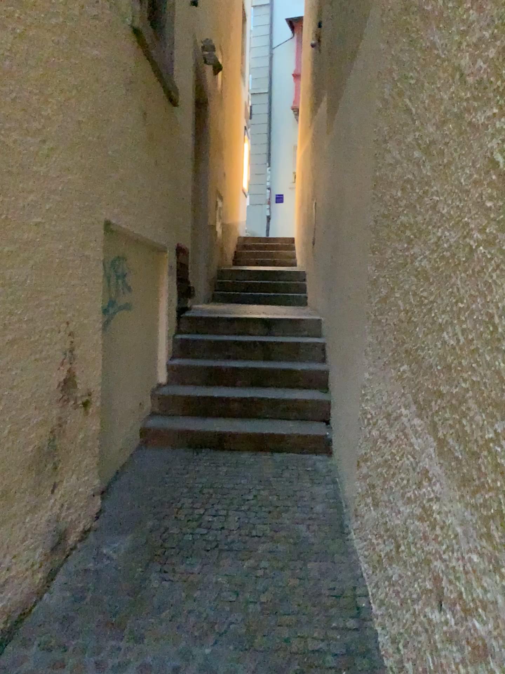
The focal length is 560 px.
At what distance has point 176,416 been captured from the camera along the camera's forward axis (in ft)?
13.7

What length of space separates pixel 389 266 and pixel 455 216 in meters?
0.74

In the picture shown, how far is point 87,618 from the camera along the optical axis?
2.02m

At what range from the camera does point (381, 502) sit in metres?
1.97

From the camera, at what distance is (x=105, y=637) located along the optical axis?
6.30 ft

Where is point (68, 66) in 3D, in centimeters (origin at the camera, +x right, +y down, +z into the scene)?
(-73, -106, 224)

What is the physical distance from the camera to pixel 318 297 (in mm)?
4961

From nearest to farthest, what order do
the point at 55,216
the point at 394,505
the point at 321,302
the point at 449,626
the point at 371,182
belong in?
1. the point at 449,626
2. the point at 394,505
3. the point at 55,216
4. the point at 371,182
5. the point at 321,302

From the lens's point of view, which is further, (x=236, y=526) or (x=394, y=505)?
(x=236, y=526)

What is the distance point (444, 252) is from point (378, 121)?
1.22 metres

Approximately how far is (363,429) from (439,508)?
1.14 metres

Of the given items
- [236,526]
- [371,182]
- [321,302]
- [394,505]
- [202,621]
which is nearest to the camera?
[394,505]

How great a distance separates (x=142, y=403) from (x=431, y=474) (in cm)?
306

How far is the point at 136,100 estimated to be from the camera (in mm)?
3410

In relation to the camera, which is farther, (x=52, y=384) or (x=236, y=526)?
(x=236, y=526)

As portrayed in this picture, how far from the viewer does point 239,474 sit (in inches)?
134

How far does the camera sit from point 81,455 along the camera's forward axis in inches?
105

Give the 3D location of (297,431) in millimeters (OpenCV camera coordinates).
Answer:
(316, 704, 3852)

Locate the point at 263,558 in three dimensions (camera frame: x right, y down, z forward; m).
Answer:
(0.05, 1.01, 2.46)

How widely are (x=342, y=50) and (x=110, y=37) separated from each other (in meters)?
1.65

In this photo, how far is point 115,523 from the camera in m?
2.73

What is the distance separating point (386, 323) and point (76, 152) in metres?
1.48

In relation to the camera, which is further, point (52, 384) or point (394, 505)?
point (52, 384)
